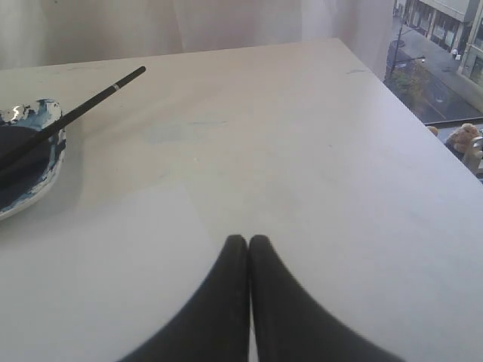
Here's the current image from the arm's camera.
Does the left half of the photo contain more or less of the dish @ 47,161 than the right half?
a) more
b) less
a

If the camera turned away from the dish @ 47,161 by mistake, from which edge of the view would the dish @ 47,161 leave, right or left?
a) right
b) left
b

